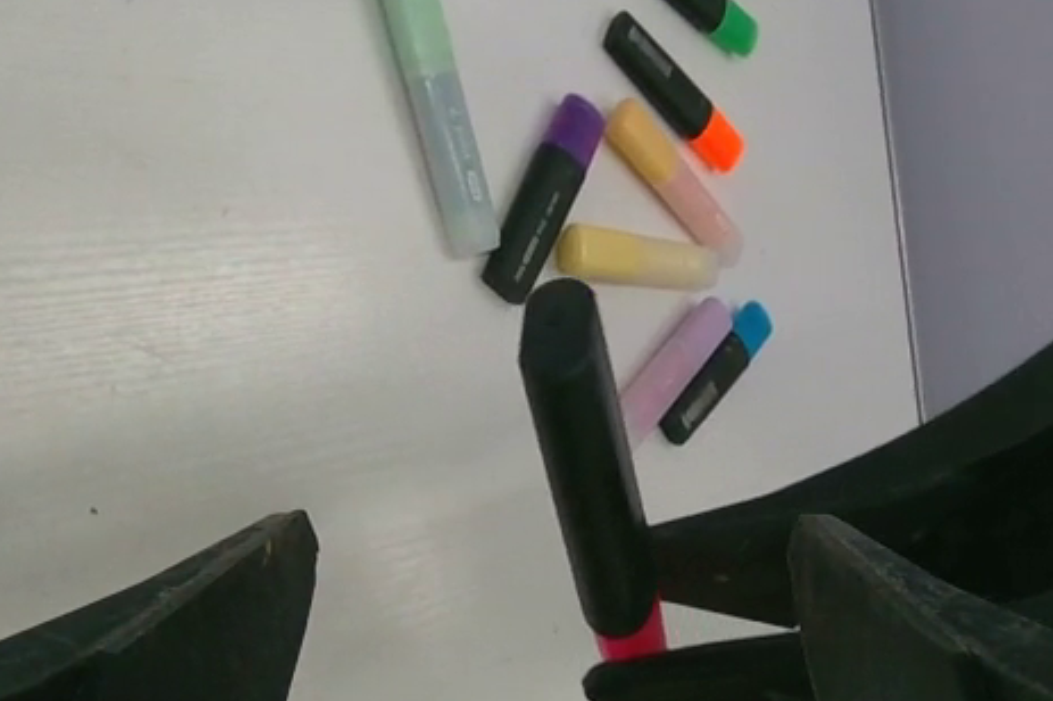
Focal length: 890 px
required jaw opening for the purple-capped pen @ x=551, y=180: 2.5 cm
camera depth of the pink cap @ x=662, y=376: 45.6 cm
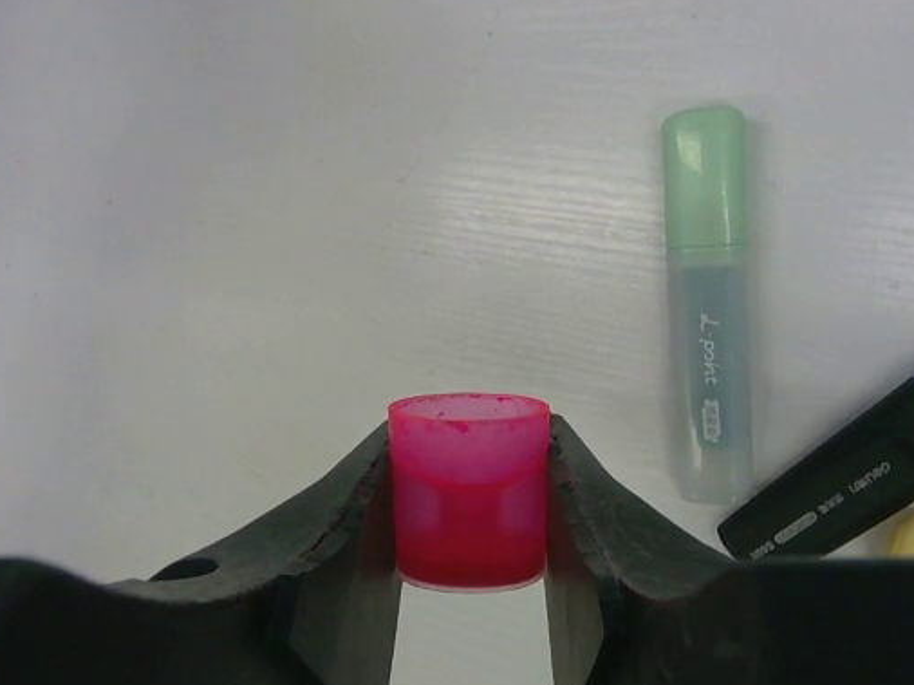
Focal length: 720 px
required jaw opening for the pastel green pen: 2.2 cm
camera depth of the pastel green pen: 20.7 cm
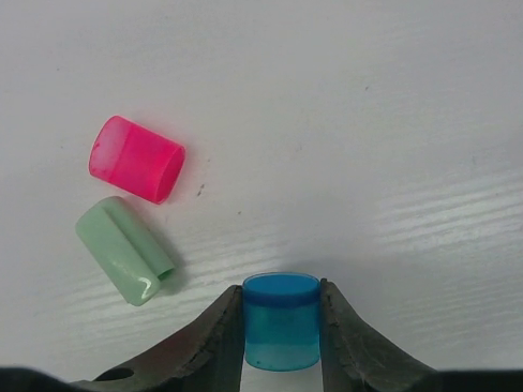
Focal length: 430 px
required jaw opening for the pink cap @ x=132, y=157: 3.3 cm
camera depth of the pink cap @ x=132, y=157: 16.4 cm
